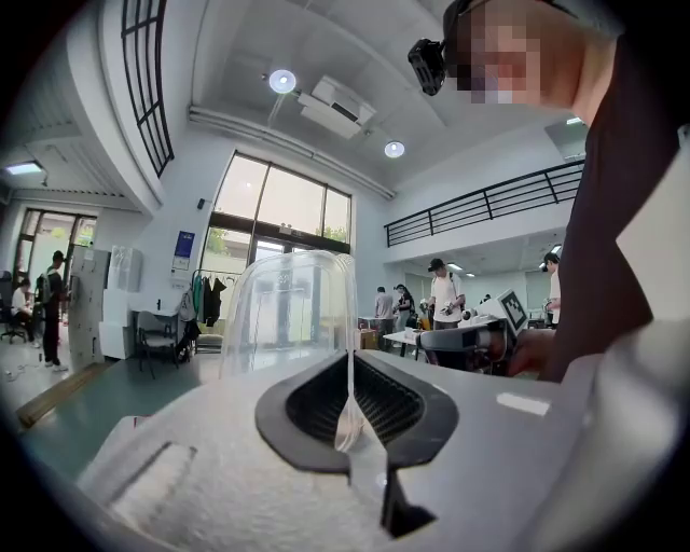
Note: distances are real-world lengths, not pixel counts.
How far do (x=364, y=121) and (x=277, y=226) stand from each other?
315.1 cm

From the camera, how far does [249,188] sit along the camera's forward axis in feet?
10.203

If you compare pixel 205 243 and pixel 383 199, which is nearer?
pixel 205 243

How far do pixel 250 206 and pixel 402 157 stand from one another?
15.057 feet

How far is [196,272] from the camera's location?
2.204 m

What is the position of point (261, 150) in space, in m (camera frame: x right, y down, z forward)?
(-1.987, -2.829, 3.023)

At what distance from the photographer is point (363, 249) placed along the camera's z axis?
455.5cm

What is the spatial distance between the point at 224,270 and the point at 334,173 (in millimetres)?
3698

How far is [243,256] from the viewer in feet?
9.691

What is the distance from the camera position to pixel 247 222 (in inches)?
118.34

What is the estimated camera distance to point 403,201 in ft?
15.660

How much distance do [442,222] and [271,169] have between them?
451.5 cm

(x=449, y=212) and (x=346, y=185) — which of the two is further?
(x=346, y=185)

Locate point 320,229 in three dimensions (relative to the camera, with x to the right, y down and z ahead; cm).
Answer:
(-67.2, -109.8, 409.6)

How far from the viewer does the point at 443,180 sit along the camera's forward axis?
3.706 metres

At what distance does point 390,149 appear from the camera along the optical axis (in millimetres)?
3487
